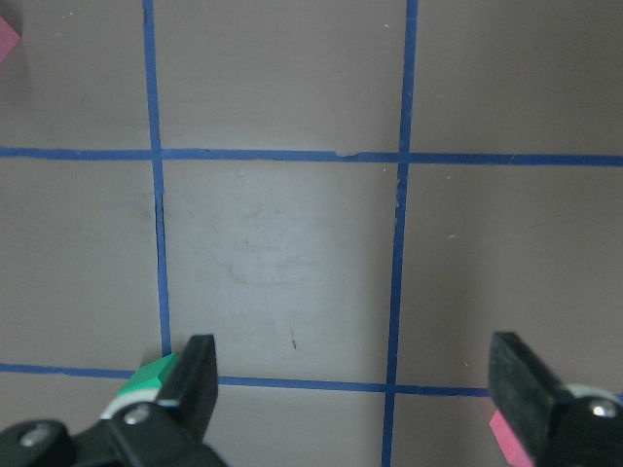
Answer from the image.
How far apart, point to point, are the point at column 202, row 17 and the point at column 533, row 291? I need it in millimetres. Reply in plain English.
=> Approximately 407 mm.
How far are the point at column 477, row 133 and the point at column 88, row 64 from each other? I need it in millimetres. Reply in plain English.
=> 372 mm or so.
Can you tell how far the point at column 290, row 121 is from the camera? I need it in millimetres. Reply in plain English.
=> The depth is 430 mm.
